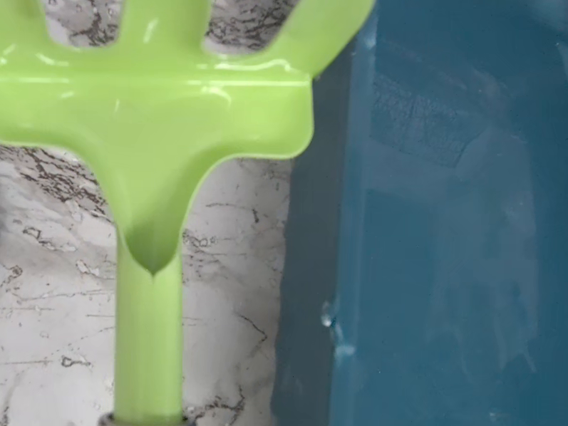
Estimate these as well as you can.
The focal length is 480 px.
distance from camera to point [93, 105] (centimetres)? 8.6 centimetres
Give me the range from the camera to point [268, 389]. [centimetres] 20.4 centimetres
Which of point [194, 59] or point [484, 16] is the shorter distance from the camera? point [194, 59]
Hey, which is nearer the camera, point [158, 250] or point [412, 296]? point [158, 250]
Is distance camera to point [194, 28] smaller than 5.5 centimetres? Answer yes or no. no
How far apart are point [268, 389] and point [158, 250] in real space, point to point (centimetres)? 13.6 centimetres
